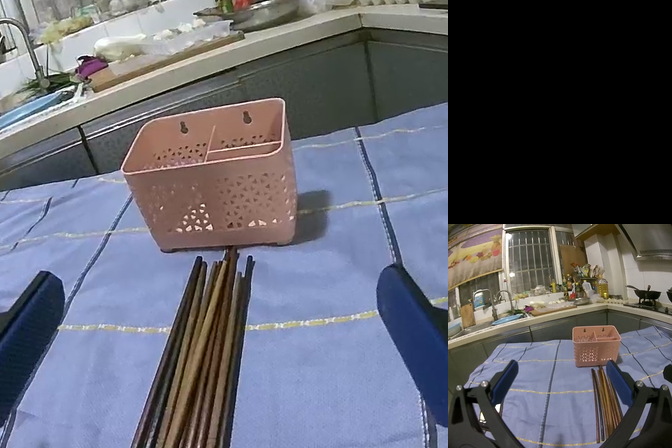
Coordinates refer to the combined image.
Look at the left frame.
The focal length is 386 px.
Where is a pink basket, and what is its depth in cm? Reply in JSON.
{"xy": [216, 172], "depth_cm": 34.8}
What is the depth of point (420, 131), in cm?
49.1
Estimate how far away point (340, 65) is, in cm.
93.5
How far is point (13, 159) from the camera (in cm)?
76.3
